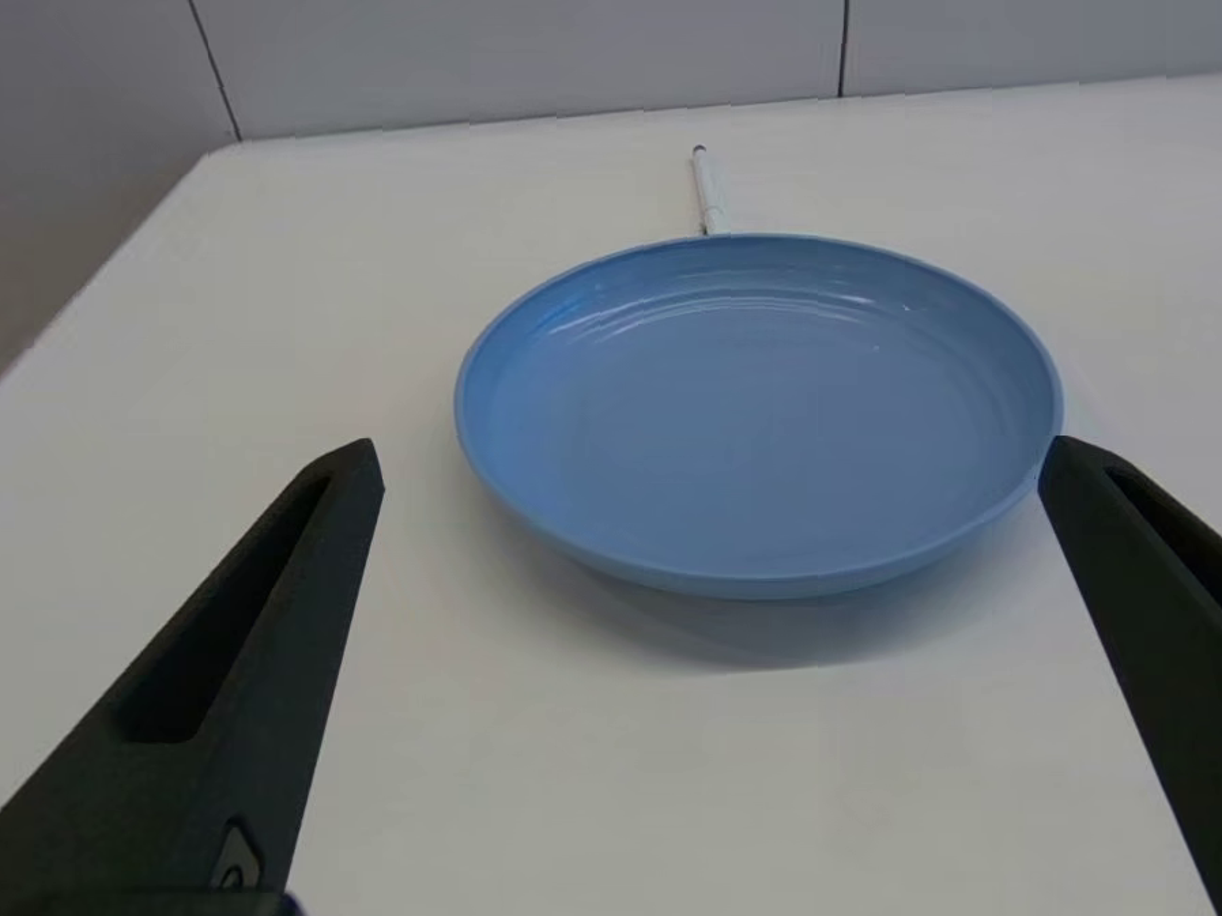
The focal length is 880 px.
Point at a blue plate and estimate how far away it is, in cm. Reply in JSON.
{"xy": [761, 403], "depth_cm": 32.1}
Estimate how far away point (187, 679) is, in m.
0.082
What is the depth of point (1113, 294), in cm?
37.7
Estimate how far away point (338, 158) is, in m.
0.553
